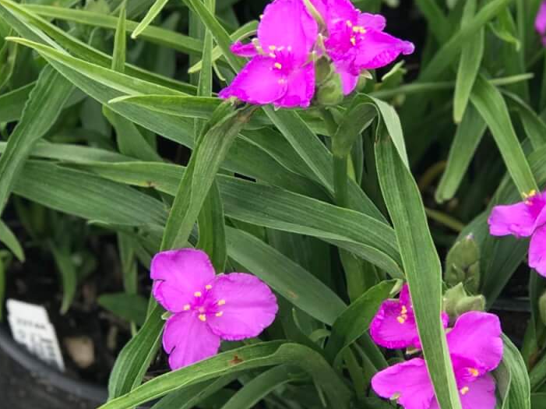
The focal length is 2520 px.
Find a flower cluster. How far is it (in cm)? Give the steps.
Pixel: (312, 49)
Edge pixels: (222, 89), (385, 25)
Apparent span = √((385 − 222)² + (89 − 25)²) = 175 px
Physical span ≈ 7.0 cm
Distance = focal length × physical span / apparent span = 2520 × 7.0 / 175 = 100.8 cm
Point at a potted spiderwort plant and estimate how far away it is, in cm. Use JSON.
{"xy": [333, 402], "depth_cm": 111.8}
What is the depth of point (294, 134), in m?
1.072
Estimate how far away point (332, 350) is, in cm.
110.4
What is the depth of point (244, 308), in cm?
106.2
